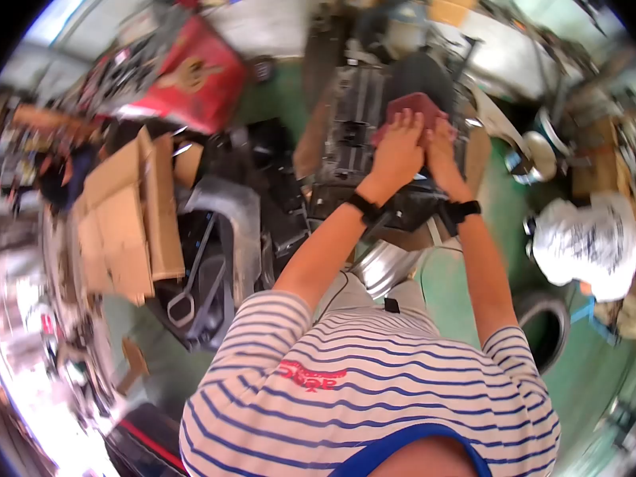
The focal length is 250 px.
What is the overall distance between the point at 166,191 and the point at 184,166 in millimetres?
381

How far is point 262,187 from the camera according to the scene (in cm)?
123.2

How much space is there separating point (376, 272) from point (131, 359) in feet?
6.767

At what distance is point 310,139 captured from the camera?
69.6 cm

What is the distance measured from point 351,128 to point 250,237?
0.756 metres

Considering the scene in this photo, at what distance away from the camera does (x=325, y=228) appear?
0.371 meters

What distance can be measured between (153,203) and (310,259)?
1032 millimetres

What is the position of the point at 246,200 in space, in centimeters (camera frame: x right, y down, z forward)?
(-34.2, -18.3, 112.4)

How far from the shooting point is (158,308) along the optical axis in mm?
1249

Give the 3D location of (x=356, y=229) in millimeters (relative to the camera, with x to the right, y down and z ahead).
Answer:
(59, -14, 377)

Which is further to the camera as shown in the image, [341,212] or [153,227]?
[153,227]

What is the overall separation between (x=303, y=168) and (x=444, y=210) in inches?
16.64

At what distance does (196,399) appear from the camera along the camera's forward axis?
152 mm

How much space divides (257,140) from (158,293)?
1.056m

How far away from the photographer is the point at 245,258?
1126 millimetres

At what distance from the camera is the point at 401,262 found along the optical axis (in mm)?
947

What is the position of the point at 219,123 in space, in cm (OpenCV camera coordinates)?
(-63.5, -74.9, 136.9)

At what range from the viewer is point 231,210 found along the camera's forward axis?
113.3 cm

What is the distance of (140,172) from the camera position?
990 mm
